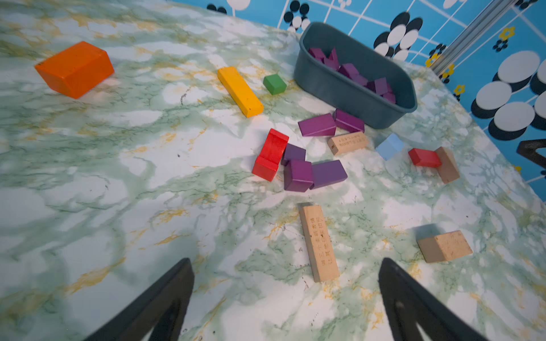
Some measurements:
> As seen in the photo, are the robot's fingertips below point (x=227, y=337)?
No.
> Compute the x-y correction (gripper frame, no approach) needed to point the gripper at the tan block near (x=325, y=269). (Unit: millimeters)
Right by 46 mm / down by 102 mm.
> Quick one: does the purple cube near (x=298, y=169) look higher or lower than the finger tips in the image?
Higher.
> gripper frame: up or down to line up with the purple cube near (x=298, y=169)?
Down.
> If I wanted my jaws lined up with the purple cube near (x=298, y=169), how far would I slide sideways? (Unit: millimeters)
Right by 21 mm.
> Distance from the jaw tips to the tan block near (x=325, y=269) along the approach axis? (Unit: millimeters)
70 mm.
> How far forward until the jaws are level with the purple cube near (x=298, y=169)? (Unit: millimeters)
148 mm.
